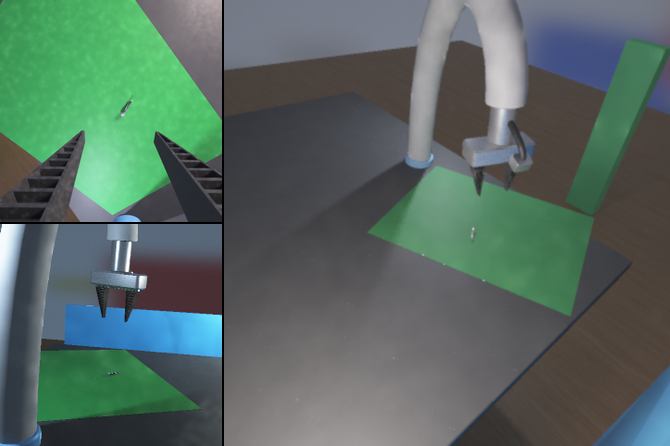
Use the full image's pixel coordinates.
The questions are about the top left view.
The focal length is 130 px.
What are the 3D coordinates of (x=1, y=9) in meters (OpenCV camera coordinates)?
(-0.181, -0.167, 0.211)

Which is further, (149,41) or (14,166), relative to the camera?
(14,166)

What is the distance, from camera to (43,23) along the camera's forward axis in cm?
21.6

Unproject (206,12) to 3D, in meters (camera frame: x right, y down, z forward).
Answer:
(0.150, -0.155, 0.201)

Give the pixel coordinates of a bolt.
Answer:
(126, 108)

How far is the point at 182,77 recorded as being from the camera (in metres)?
0.24

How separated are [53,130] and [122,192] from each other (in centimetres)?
24.6

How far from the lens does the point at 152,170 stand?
0.32 meters

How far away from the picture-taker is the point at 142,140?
11.33 inches

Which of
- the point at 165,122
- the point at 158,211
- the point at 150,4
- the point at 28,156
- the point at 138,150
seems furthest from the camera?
the point at 28,156

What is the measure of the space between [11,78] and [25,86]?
1.10 inches

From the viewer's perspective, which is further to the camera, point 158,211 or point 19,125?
point 158,211

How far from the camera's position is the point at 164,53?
0.22 metres

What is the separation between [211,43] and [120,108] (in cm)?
19.2

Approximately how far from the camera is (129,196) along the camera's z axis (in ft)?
1.16

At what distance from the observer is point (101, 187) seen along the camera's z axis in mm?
345

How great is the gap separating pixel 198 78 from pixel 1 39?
360 mm

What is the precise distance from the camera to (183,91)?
24.6 cm
